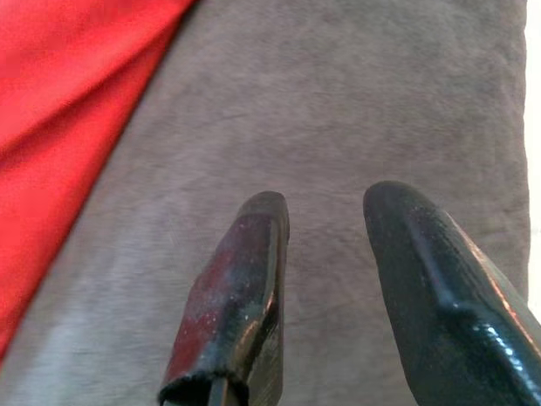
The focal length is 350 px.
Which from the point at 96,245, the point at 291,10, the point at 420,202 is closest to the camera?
the point at 420,202

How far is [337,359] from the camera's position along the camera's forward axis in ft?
0.424

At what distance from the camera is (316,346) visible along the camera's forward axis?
131 millimetres

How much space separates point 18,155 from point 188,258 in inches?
4.36

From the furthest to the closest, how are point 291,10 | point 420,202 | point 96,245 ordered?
point 291,10
point 96,245
point 420,202

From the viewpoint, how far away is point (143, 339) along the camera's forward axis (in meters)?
0.149

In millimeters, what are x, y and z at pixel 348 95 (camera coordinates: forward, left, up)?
(174, -39, 53)

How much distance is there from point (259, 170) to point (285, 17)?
9.6 cm

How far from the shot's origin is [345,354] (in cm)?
13.0

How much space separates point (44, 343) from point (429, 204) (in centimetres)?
18.1

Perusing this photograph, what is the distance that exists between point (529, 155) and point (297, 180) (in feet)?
0.406

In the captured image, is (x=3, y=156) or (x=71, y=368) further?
(x=3, y=156)

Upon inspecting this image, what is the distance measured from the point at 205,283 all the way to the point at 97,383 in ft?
0.396

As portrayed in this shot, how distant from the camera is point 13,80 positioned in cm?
18.2

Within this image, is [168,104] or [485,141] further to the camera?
[168,104]

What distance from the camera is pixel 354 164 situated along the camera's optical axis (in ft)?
0.521

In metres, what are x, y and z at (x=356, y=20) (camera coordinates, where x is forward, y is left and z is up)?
(0.191, -0.047, 0.100)

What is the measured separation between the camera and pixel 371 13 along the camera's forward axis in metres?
0.192

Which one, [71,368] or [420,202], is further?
[71,368]

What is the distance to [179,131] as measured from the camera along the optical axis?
0.185m

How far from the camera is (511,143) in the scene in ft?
0.581

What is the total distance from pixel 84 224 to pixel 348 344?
14.8 cm

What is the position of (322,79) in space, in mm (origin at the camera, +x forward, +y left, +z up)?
(178, -27, 63)
